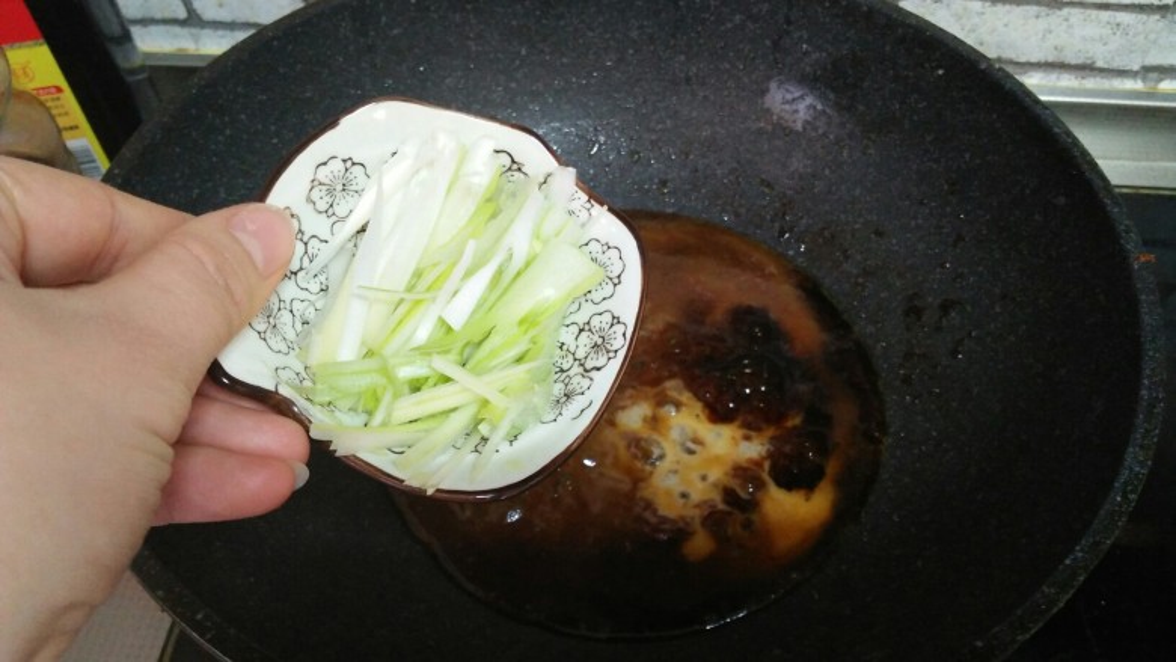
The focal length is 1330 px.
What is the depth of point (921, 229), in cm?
34.9
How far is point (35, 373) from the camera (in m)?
0.222
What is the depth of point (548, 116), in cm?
37.1
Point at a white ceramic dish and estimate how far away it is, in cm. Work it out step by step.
Pixel: (306, 294)
Edge pixels: (264, 198), (617, 379)
Span in the image = sqrt((617 - 264)^2 + (379 - 198)^2) = 397 px
True span ≈ 9.3 cm
Distance from the camera = focal length * true span / span in the image = 1330 * 9.3 / 397 = 31.2 cm
